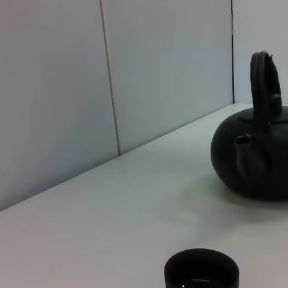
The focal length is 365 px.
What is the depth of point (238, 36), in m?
0.814
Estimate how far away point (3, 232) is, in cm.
39.8
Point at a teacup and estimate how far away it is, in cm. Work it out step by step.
Location: (201, 273)
Opposite edges: (164, 268), (237, 268)
Apparent span = 237 - 164 = 73 px
Physical span ≈ 5.1 cm
Depth = focal length * physical span / apparent span = 365 * 5.1 / 73 = 25.5 cm
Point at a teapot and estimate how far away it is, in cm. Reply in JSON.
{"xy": [276, 156], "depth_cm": 36.2}
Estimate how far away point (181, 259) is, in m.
0.273
